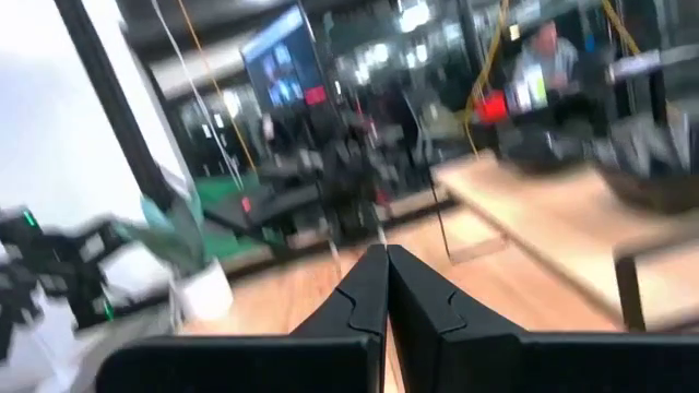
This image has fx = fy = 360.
Operator: What depth does the camera see point [667, 325] at? (Unit: millimeters)
Robot: 152 mm
Operator: Roughly how far is point [582, 156] from point [594, 35] in the actual scene? (Unit: millimeters)
Robot: 3604 mm
Operator: Can you tell if point [582, 156] is more than 800 mm away from the camera? Return a boolean.
Robot: false
Operator: Which lies at a shorter distance from the camera: point [522, 247] or point [670, 338]?
Robot: point [670, 338]
Operator: Find the depth of point [455, 16]. (Unit: millimeters)
Robot: 3275 mm
Operator: Any idea how far point [667, 325] is from point [455, 16]? (Unit: millimeters)
Robot: 3659 mm
Operator: What depth would a depth sensor at the camera report for point [594, 35]? (Unit: millimeters)
Robot: 3081 mm
Operator: What's the depth of point [216, 28] in this frame? (Unit: millimeters)
Robot: 3043 mm
